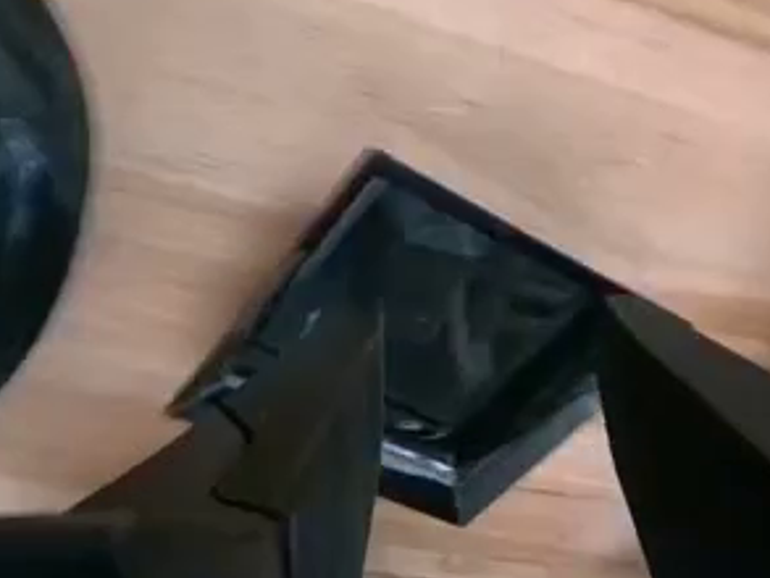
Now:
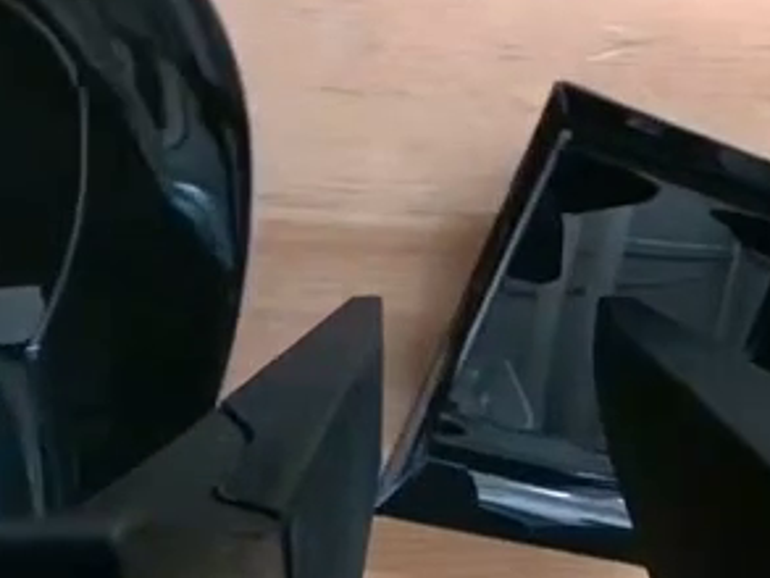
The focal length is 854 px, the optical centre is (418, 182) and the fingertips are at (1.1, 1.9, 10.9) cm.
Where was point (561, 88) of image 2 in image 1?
[376, 152]
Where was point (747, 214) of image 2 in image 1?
[527, 270]
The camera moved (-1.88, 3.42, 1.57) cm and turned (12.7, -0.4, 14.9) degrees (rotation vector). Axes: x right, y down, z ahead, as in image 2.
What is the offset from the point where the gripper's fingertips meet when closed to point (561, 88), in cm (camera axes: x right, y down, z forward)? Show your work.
Match in image 1: (376, 152)
Lens distortion: small
With the camera's turn undone = (376, 152) rotated by (-12.7, 0.4, -14.9) degrees = (400, 352)
Shift in y = 352 − 88 = 264 px
Pixels from centre = 352 − 182 = 170 px
Depth = (focal length × move down − pixels from centre × move ahead) / shift = (854 × 3.42 − 170 × 1.57) / 264 = (2920.68 − 266.9) / 264 = 2653.78 / 264 = 10.1 cm
Right of the camera = (x − centre x) × depth / focal length = (561 − 418) × 10.1 / 854 = 1.7 cm
Down from the camera = (y − centre y) × depth / focal length = (88 − 182) × 10.1 / 854 = -1.1 cm
Offset = (right, down, depth) − fingertips = (1.7, -1.1, 10.1) − (1.1, 1.9, 10.9) = (0.6, -3.0, -0.8) cm
Between the fingers? no
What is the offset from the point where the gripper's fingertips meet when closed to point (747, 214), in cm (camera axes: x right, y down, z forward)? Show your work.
Match in image 1: (527, 270)
Lens distortion: small
With the camera's turn undone = (527, 270) rotated by (-12.7, 0.4, -14.9) degrees = (583, 433)
Shift in y = 433 − 214 = 219 px
Pixels from centre = 433 − 182 = 251 px
Depth = (focal length × move down − pixels from centre × move ahead) / shift = (854 × 3.42 − 251 × 1.57) / 219 = (2920.68 − 394.07) / 219 = 2526.61 / 219 = 11.5 cm
Right of the camera = (x − centre x) × depth / focal length = (747 − 418) × 11.5 / 854 = 4.4 cm
Down from the camera = (y − centre y) × depth / focal length = (214 − 182) × 11.5 / 854 = 0.4 cm
Offset = (right, down, depth) − fingertips = (4.4, 0.4, 11.5) − (1.1, 1.9, 10.9) = (3.3, -1.5, 0.6) cm
Between the fingers? maybe
